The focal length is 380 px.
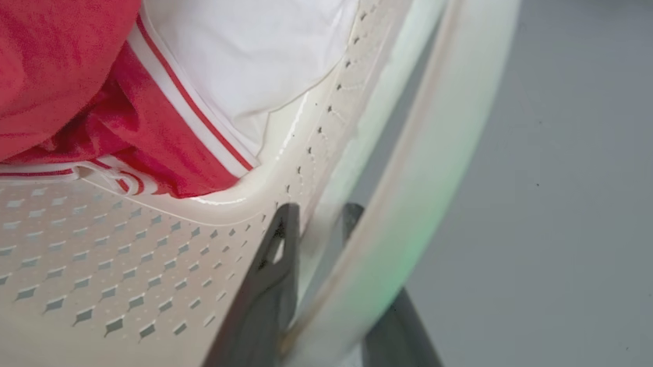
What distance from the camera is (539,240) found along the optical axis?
1.247 ft

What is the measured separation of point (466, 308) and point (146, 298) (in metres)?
0.31

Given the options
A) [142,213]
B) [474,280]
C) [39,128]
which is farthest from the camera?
[474,280]

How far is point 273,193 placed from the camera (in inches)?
9.38

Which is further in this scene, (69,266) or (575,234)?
(575,234)

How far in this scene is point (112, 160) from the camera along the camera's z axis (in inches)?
9.00

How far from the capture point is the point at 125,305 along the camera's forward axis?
171mm

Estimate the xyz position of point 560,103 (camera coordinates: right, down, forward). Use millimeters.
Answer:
(226, -78, 379)

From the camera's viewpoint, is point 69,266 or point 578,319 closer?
point 69,266

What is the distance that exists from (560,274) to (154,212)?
1.233ft

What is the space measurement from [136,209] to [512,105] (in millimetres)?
342

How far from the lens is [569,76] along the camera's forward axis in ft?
1.24

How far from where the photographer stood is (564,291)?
15.04 inches

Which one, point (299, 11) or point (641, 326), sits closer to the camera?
point (299, 11)

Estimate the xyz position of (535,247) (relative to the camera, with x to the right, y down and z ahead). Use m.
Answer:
(0.204, 0.063, 0.380)

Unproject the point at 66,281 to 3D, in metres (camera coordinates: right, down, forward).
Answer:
(-0.121, 0.046, 0.170)

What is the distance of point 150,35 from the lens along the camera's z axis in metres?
0.21

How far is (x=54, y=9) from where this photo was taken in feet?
0.54

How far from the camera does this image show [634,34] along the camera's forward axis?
1.245ft

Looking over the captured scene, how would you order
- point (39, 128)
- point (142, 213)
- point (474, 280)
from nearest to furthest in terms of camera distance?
point (39, 128) → point (142, 213) → point (474, 280)

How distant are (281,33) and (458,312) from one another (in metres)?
0.30

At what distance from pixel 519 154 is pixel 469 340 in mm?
189

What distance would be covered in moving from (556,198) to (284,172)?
0.29 metres
